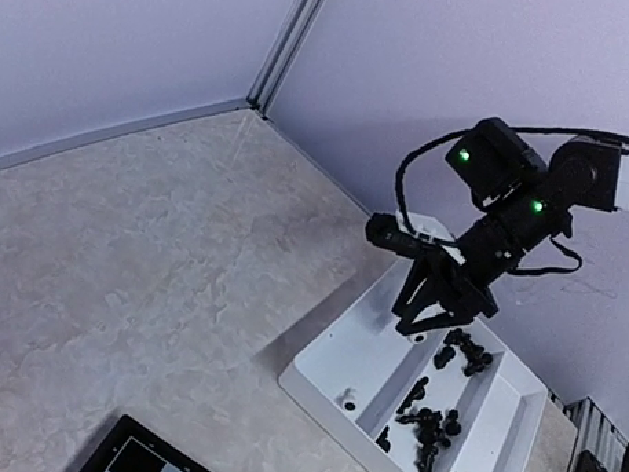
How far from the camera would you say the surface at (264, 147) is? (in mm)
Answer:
Its depth is about 693 millimeters.
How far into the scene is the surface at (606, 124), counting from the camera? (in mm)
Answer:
544 millimeters, roughly.
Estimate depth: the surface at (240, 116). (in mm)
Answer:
727 millimeters from the camera.
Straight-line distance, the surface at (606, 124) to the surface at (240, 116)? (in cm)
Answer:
My estimate is 52.5 centimeters.
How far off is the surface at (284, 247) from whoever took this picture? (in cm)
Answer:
About 56.4 centimeters.
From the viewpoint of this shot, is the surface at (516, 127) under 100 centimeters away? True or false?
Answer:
True.
